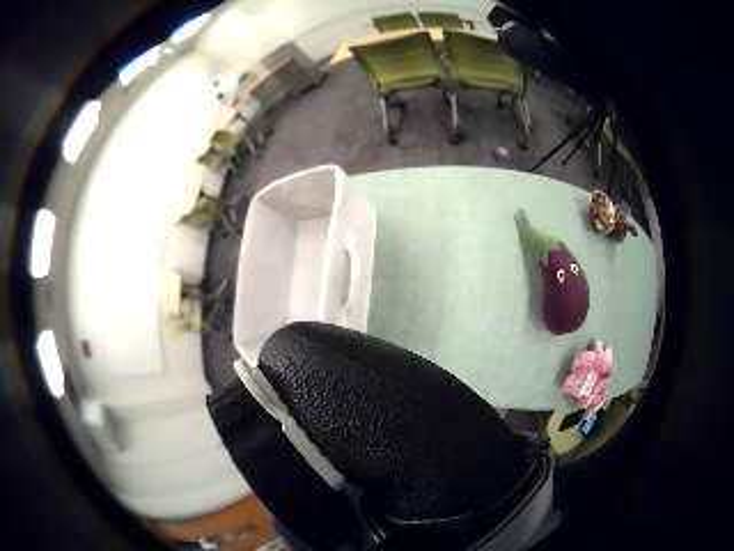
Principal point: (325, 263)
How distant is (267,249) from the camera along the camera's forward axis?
0.371 metres

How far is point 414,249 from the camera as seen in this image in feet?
1.045

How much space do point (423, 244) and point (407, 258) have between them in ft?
0.133

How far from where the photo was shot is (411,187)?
331 millimetres

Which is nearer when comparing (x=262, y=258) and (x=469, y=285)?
(x=469, y=285)

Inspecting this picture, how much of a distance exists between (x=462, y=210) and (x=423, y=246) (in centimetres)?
10.7

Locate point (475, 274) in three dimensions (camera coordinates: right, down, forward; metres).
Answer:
(0.265, 0.019, 0.254)

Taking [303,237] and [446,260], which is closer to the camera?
[446,260]

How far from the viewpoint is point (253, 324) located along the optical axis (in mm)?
346

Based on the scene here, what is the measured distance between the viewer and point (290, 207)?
0.365 m

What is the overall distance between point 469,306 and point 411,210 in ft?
0.699

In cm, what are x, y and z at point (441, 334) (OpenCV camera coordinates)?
(20.8, 12.8, 27.2)

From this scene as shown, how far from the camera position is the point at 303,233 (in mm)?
404

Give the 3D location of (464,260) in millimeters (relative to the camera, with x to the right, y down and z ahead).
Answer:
(248, -5, 268)

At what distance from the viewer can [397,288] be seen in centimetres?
32.6

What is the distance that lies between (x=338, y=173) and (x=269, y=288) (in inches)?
10.56

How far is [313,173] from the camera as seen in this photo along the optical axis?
260 mm

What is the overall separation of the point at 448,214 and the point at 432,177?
0.086 m

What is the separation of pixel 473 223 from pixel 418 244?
0.377 ft

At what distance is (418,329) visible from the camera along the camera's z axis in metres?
0.295
